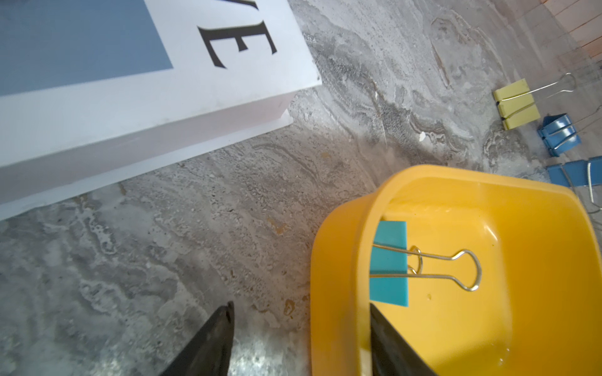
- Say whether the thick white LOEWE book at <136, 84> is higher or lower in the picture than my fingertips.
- higher
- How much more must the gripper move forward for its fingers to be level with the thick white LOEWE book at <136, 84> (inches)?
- about 0.8 in
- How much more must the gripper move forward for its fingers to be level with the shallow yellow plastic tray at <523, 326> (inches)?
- about 2.2 in
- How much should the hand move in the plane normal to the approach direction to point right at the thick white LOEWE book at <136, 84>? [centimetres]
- left 5.8 cm and up 8.6 cm
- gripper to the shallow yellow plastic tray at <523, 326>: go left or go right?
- right
